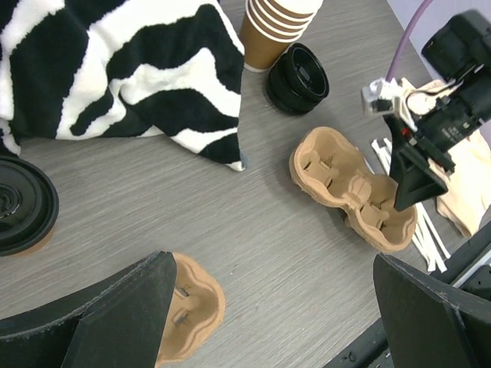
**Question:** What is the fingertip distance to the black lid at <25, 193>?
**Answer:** I estimate 26.2 cm.

